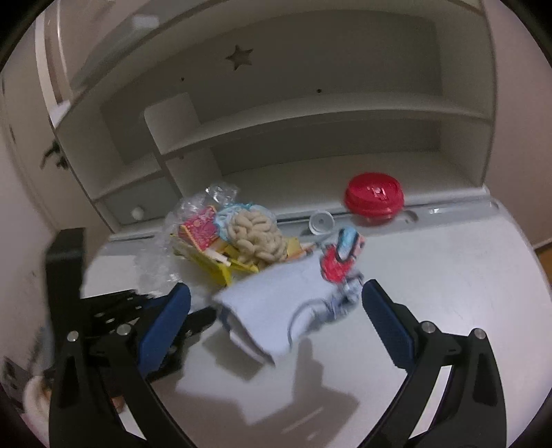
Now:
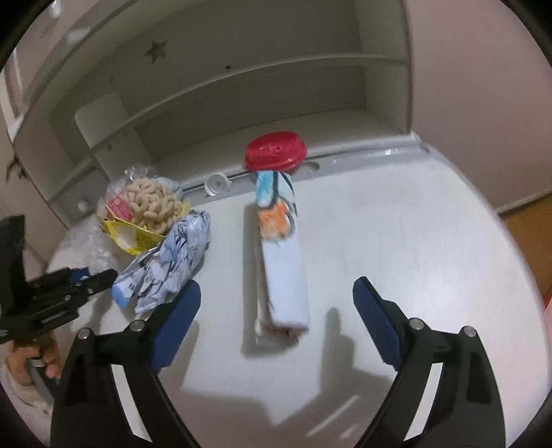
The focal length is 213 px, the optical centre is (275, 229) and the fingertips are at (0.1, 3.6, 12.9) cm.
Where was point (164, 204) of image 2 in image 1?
[280, 244]
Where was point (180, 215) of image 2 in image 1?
[287, 254]
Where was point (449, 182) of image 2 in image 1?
[512, 240]
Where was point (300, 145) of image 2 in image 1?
[400, 193]
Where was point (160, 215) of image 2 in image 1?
[275, 257]
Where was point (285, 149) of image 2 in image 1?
[388, 195]
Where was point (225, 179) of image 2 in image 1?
[332, 219]
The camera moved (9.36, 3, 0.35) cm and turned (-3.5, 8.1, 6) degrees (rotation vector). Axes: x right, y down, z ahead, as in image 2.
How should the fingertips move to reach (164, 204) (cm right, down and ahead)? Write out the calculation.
In image 1: (280, 244)
Lens distortion: too large to triangulate
Depth ≈ 20.3 cm
Right of the camera ≈ -11.9 cm
Down from the camera ≈ -2.6 cm
From the fingertips = (right, down, depth) − fingertips = (-11.9, -2.6, 20.3) − (0.1, 3.6, 12.9) = (-12.0, -6.2, 7.4) cm
If I closed now, would that point be between the fingertips? no
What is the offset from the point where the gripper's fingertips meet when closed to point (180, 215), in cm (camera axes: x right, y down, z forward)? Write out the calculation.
In image 1: (287, 254)
Lens distortion: too large to triangulate
Depth ≈ 21.4 cm
Right of the camera ≈ -10.3 cm
Down from the camera ≈ -1.4 cm
From the fingertips = (right, down, depth) − fingertips = (-10.3, -1.4, 21.4) − (0.1, 3.6, 12.9) = (-10.4, -5.0, 8.5) cm
If I closed now, would that point be between the fingertips? no
